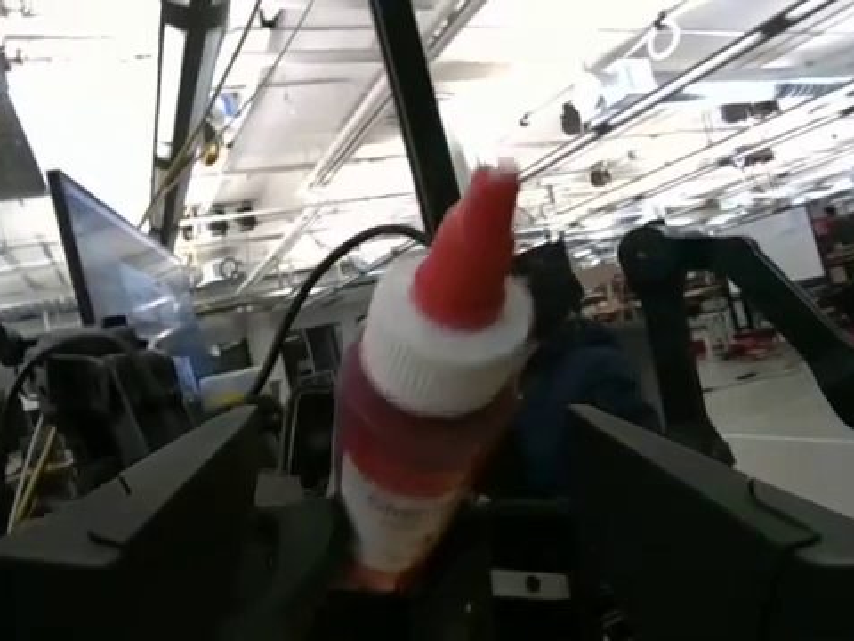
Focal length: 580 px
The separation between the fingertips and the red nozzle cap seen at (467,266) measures 3.9 cm.
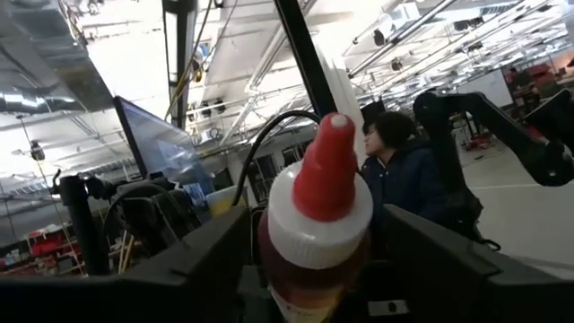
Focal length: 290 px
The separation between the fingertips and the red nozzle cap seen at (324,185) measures 4.9 cm.
